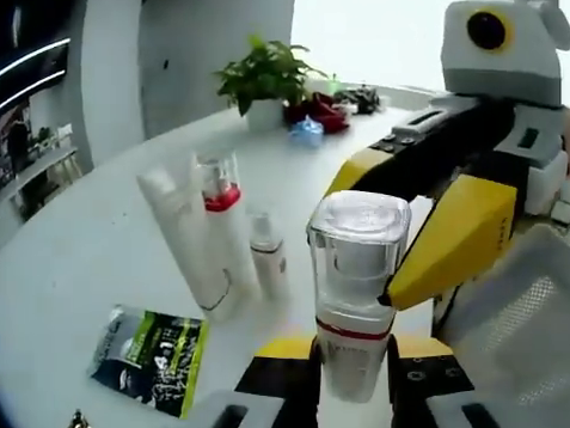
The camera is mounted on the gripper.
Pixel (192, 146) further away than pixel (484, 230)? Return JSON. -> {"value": true}
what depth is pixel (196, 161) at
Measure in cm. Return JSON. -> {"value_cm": 20}
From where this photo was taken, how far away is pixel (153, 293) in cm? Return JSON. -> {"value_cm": 30}
